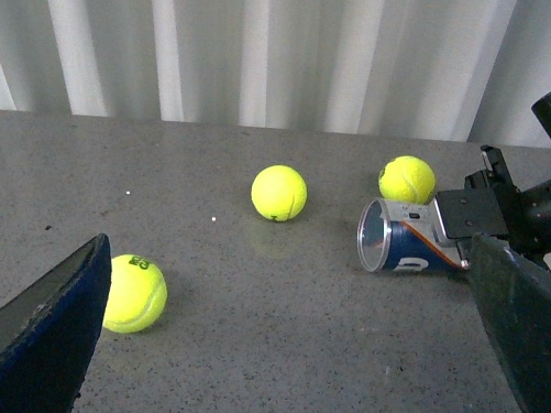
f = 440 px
What's the left-right separation from the fingertips to the can (cm)? Count right as positive.
Answer: 12.8
What is the depth gap between the gripper fingertips and the ball at [279, 189], along the approach direction only (cm)?
Answer: 34.2
From the camera, how far is the can (cm)?
Answer: 39.6
